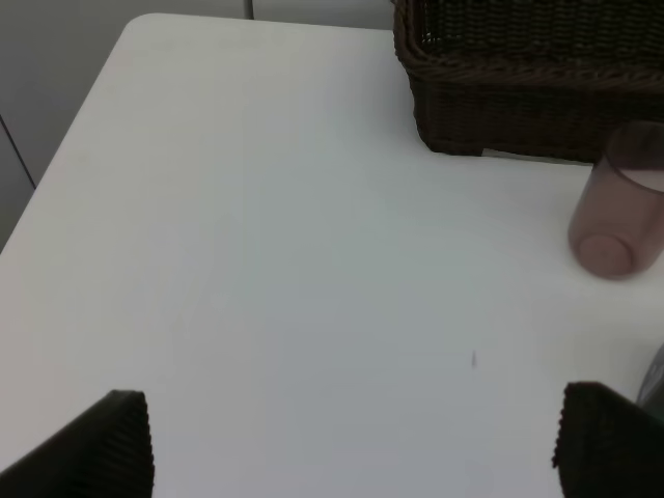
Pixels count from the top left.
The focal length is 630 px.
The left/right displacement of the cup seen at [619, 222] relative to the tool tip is 18.2 cm to the right.
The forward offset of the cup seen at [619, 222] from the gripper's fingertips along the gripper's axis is 28.5 cm.
